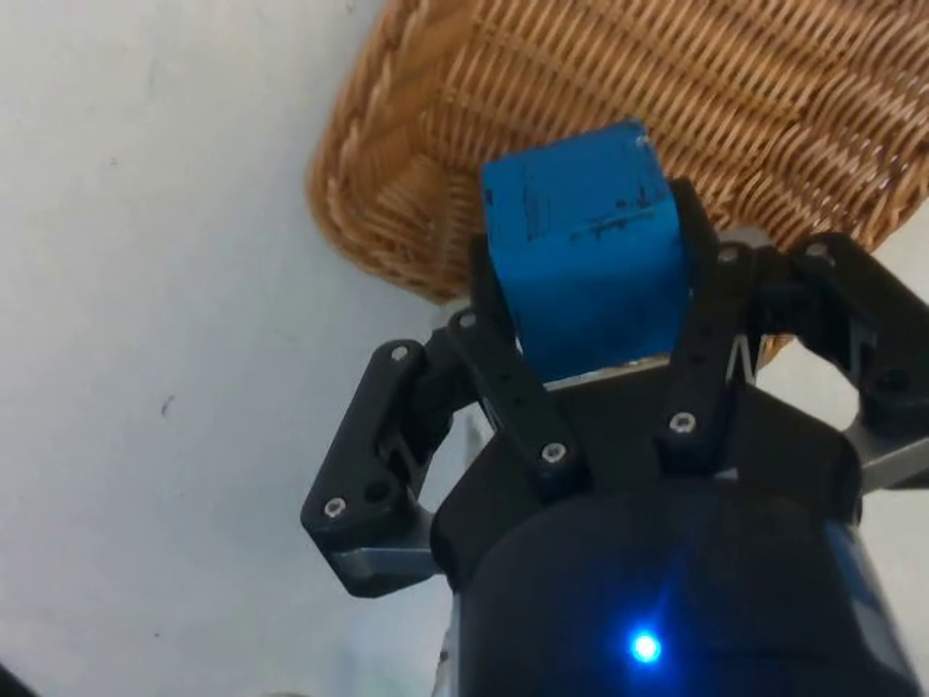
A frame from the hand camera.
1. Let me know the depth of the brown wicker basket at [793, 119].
339mm
